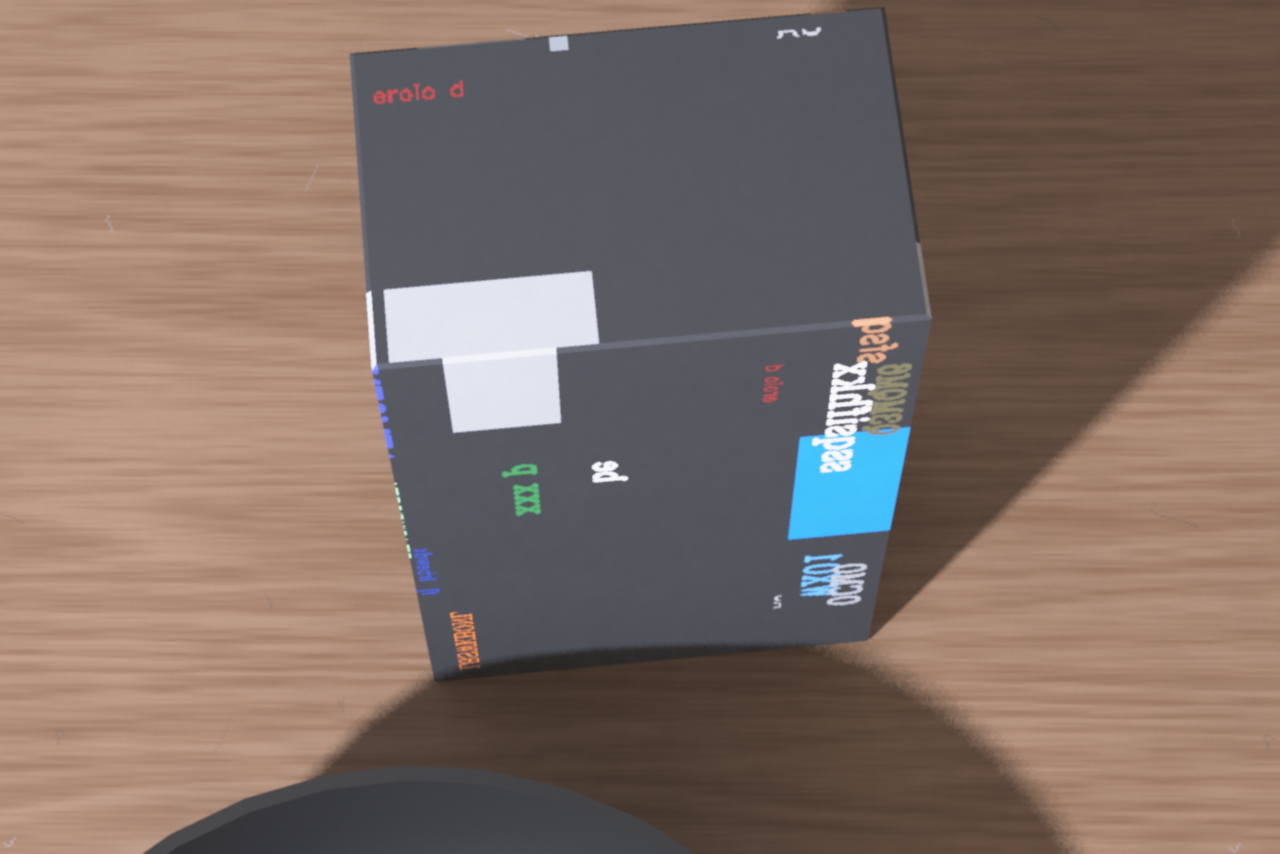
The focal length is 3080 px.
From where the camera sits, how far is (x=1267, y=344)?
699 mm

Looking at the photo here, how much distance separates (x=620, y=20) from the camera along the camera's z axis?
0.733 metres

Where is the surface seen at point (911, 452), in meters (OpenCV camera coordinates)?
(0.061, 0.006, 0.689)

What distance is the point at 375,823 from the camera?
616mm

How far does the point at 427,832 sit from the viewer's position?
618mm

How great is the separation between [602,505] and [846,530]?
0.178 ft

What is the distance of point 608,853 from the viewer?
611mm

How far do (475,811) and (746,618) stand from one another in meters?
0.075

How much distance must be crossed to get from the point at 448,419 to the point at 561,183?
0.046 meters

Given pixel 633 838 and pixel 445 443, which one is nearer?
pixel 445 443

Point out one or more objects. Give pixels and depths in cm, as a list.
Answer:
- box [642, 334]: 51.7 cm

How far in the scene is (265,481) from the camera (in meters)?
0.686

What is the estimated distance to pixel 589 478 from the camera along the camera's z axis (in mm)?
569

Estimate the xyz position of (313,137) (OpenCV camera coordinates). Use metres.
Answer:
(-0.076, -0.068, 0.721)

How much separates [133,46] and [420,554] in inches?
7.59

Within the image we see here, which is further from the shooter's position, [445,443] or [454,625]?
[454,625]

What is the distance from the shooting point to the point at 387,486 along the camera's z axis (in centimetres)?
68.6

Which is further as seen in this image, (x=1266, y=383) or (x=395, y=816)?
(x=1266, y=383)
